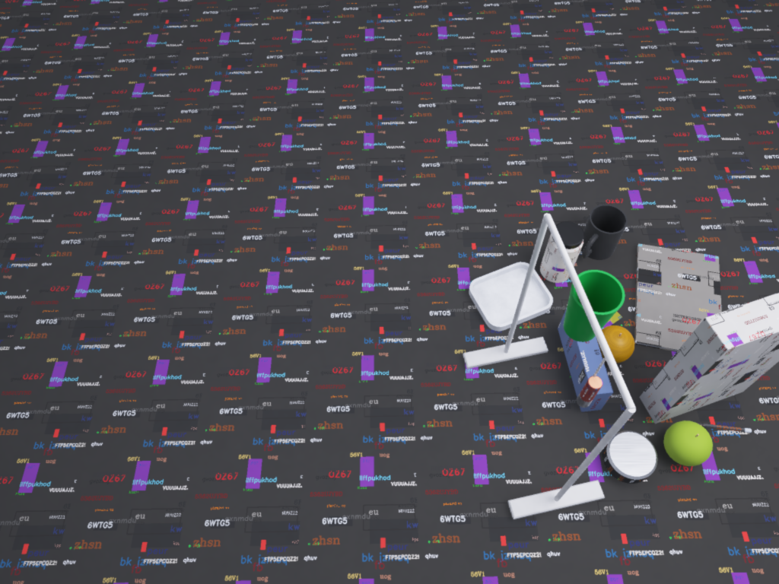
For my depth test, please say which of the jar at 552,257 and the battery at 589,391 is the farther object.
(A) the jar
(B) the battery
A
Please tell me whether the spot at pixel 609,7 or the tray at 504,296 is farther from the camera.
(A) the spot at pixel 609,7
(B) the tray at 504,296
A
Give the depth of the mug at 599,239 relative to the camera.
(A) 6ft
(B) 4ft
B
Which is farther out, the spot at pixel 635,307 or the spot at pixel 79,500?
(A) the spot at pixel 635,307
(B) the spot at pixel 79,500
A
